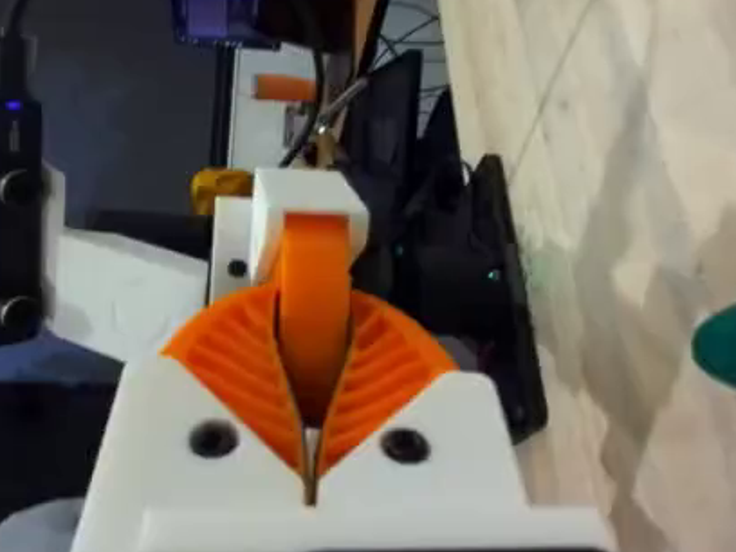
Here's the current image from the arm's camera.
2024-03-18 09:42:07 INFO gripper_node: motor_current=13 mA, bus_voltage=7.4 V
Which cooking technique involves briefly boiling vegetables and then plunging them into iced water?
Blanching
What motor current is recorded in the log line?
13 mA
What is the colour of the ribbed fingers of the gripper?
The ribbed fingers of the gripper are orange.
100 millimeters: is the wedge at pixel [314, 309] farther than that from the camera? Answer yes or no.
Yes.
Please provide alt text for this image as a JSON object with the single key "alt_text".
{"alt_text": "A gripper with ribbed fingers next to a light wooden surface, with cables and dark equipment behind it."}
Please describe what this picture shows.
The picture shows a close view of a robotic gripper beside a pale wooden surface, with dark equipment and cables in the background.
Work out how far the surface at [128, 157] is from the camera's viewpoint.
1610 millimeters.
